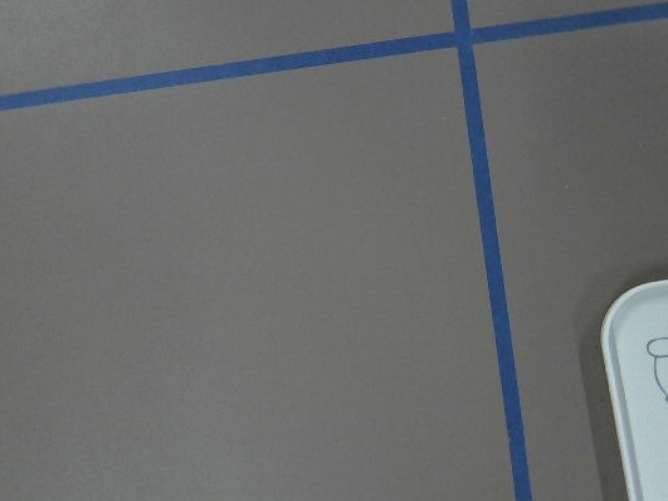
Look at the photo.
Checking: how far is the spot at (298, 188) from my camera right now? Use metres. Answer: Approximately 0.374 m.
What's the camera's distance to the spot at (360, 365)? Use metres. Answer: Approximately 0.369 m.
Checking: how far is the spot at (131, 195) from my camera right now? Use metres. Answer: Approximately 0.385 m.
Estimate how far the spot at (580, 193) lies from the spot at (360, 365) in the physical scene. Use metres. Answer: Approximately 0.174 m.
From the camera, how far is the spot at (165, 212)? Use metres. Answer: Approximately 0.382 m.
